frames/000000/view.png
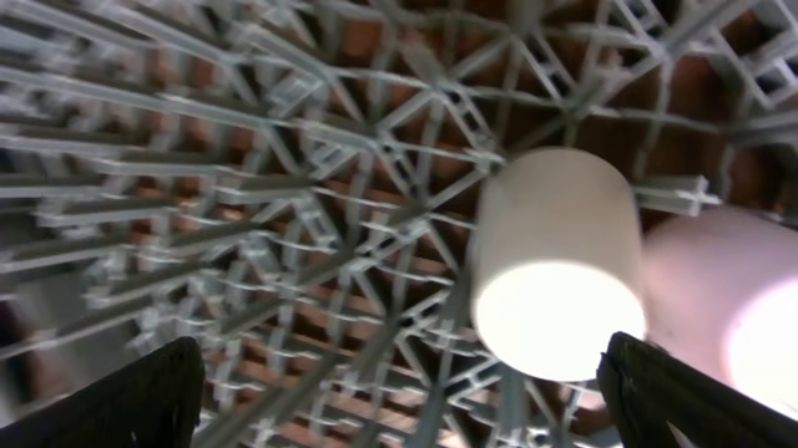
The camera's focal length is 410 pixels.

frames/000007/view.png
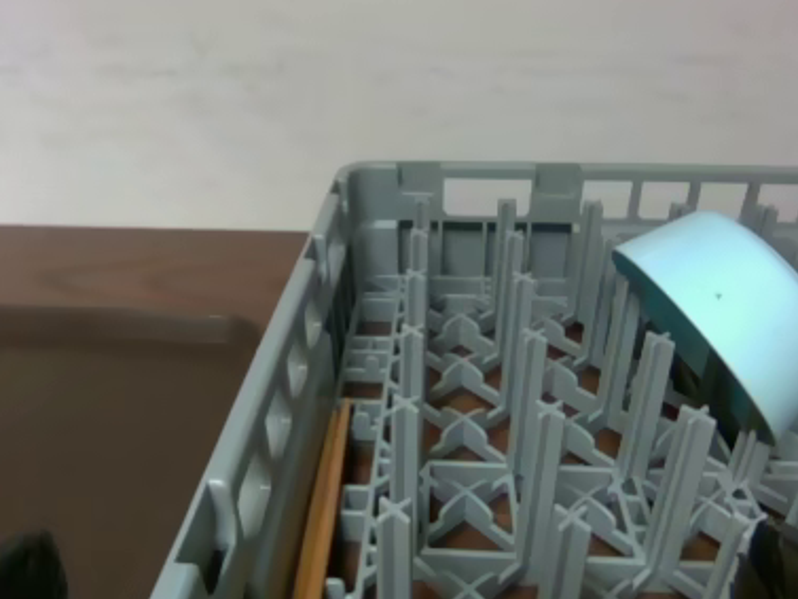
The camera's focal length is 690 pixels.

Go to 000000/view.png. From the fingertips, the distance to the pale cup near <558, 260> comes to 0.079 m.
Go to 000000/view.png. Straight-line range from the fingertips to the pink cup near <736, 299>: 0.129 m.
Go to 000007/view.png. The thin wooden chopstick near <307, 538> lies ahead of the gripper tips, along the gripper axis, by 0.153 m.
